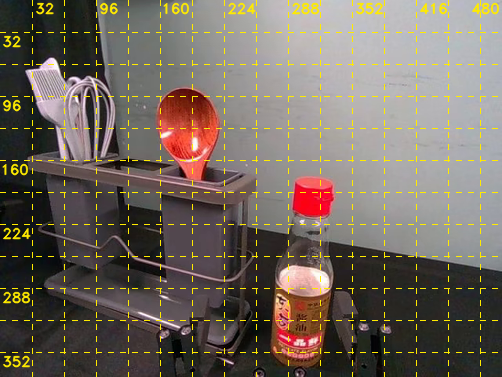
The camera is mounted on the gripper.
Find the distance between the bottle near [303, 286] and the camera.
244 mm
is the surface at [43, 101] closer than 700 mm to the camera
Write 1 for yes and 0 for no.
1
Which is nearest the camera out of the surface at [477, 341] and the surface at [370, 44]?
The surface at [477, 341]
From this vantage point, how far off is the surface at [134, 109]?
922 mm
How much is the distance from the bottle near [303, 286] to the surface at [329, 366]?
105 mm
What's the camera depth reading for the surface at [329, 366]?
288 mm
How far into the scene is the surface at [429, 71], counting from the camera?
665 mm
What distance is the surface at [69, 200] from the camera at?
316 mm
